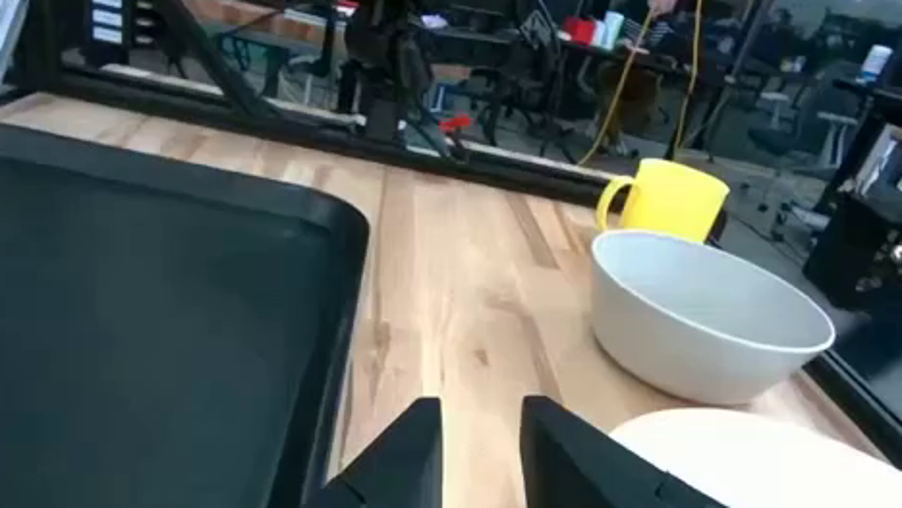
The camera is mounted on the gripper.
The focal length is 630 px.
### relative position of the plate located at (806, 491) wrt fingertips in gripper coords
right 19.7cm, down 15.3cm, forward 20.1cm

